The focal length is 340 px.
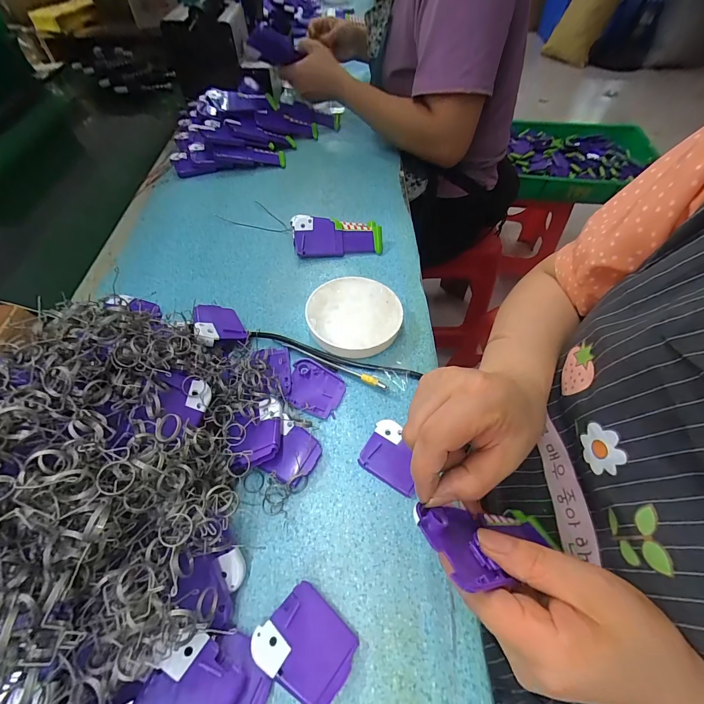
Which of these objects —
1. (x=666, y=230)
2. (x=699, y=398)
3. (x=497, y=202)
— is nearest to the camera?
(x=699, y=398)

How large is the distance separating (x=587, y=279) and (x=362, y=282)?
0.23 m

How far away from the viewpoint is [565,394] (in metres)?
0.27

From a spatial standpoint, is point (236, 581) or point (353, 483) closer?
point (236, 581)

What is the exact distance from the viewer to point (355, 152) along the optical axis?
2.129 ft

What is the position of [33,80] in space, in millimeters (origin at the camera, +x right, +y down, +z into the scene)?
(-792, -675, 847)

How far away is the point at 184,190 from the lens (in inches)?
22.02

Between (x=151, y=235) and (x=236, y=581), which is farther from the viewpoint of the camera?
(x=151, y=235)

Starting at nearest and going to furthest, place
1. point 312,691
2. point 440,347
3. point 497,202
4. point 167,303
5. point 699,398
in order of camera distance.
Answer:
point 699,398, point 312,691, point 167,303, point 497,202, point 440,347

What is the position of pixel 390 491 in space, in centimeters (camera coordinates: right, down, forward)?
(3.4, 12.3, 30.0)

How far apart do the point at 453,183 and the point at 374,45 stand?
1.010ft

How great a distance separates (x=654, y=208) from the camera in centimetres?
24.3

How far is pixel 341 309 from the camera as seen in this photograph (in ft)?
1.31

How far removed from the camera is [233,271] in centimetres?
45.3

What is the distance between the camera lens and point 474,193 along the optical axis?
72.1 centimetres

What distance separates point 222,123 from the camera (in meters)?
0.61

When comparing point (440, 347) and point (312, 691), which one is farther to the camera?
point (440, 347)

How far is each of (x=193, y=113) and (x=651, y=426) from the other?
0.82m

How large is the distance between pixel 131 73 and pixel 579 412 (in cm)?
109.8

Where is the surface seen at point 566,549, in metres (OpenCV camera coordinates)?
(0.167, 0.154, 0.265)

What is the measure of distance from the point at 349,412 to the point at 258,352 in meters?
0.12

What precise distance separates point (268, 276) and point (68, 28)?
3.427 ft

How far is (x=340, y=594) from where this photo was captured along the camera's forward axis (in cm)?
25.8
